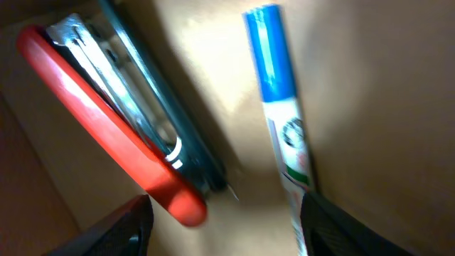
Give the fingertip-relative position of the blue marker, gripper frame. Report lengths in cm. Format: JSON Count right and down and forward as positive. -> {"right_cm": 1.5, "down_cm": -7.3, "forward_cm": 3.2}
